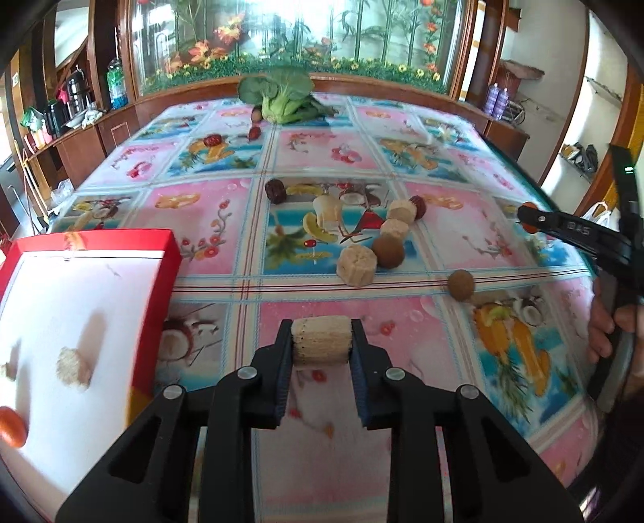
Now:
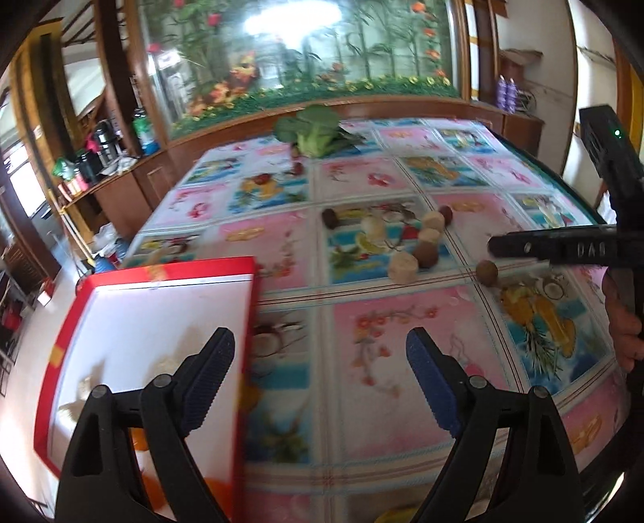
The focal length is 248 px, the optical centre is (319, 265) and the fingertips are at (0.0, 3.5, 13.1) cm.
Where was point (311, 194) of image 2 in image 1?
[261, 162]
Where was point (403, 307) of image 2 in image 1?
[352, 317]
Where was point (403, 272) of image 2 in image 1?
[357, 270]
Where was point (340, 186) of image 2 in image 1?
[297, 157]
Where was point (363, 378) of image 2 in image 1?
[288, 407]
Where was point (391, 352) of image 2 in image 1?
[328, 377]
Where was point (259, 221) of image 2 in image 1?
[196, 187]
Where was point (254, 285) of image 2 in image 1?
[164, 266]
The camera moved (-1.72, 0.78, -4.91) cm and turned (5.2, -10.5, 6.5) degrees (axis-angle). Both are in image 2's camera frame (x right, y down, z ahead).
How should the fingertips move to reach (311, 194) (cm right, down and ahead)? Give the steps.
In image 1: (261, 162)
Lens distortion: too large to triangulate
Depth ≈ 34.0 cm
Right of the camera ≈ -1.1 cm
Down from the camera ≈ -10.0 cm
From the fingertips = (right, down, depth) - fingertips = (-1.1, -10.0, 34.0) - (0.0, 3.5, 13.1) = (-1.1, -13.5, 20.9) cm
If I closed now, would that point be between the fingertips? no
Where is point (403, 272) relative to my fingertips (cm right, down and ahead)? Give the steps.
In image 1: (357, 270)
Lens distortion: small
With the camera's turn undone = (357, 270) rotated by (-5.2, 10.5, -6.5) degrees = (407, 286)
Shift in y = 286 - 272 = 14 px
Pixels from centre = 286 - 265 = 21 px
Depth = (focal length × move down - pixels from centre × move ahead) / shift = (248 × 0.78 - 21 × (-4.91)) / 14 = (193.44 - (-103.11)) / 14 = 296.55 / 14 = 21.2 cm
Right of the camera ≈ 7.5 cm
Down from the camera ≈ 0.6 cm
From the fingertips = (right, down, depth) - fingertips = (7.5, 0.6, 21.2) - (0.0, 3.5, 13.1) = (7.5, -2.9, 8.1) cm
If I closed now, would that point be between the fingertips? no
